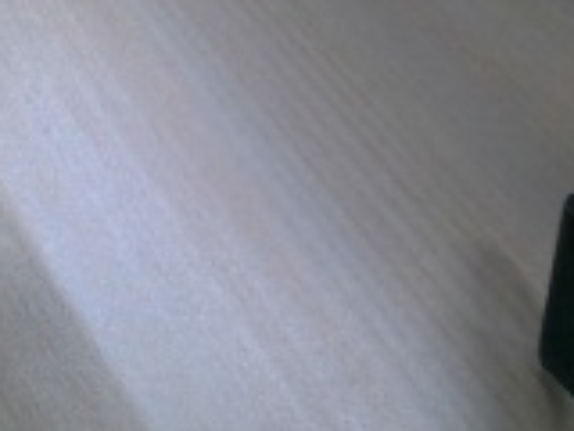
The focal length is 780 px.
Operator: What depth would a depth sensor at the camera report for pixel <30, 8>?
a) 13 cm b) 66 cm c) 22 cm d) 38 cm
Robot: a
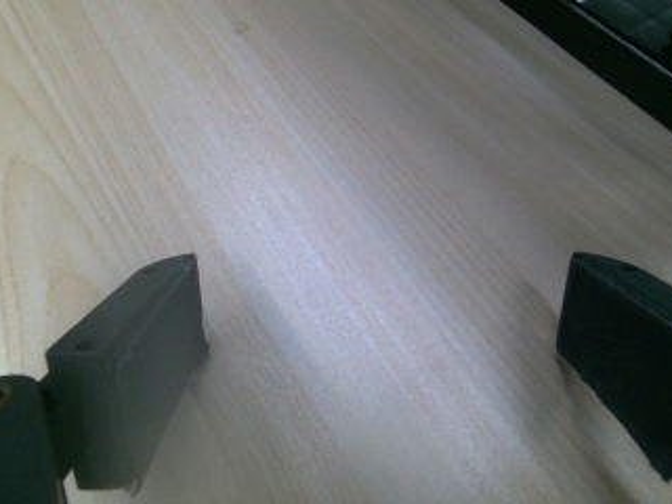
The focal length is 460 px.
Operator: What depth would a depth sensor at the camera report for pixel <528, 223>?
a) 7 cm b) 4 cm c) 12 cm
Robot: c
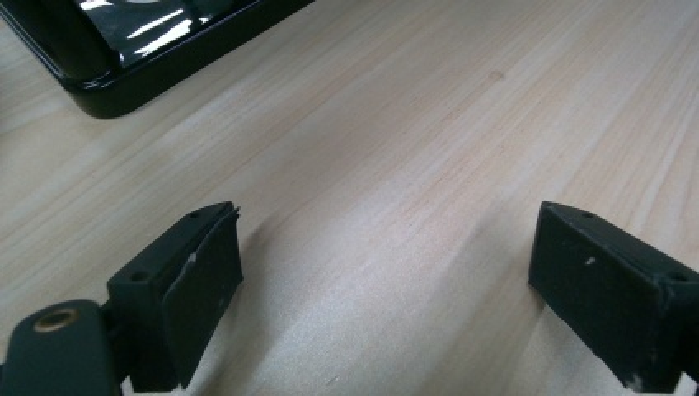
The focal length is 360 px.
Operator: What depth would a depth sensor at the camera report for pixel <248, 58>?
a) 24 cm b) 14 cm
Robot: b
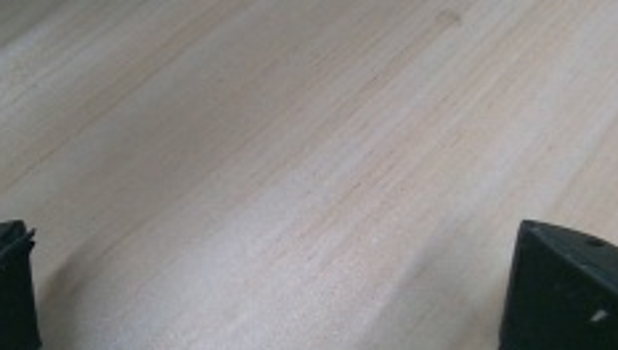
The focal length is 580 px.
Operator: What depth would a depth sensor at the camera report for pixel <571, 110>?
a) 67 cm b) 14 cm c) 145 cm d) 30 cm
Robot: b
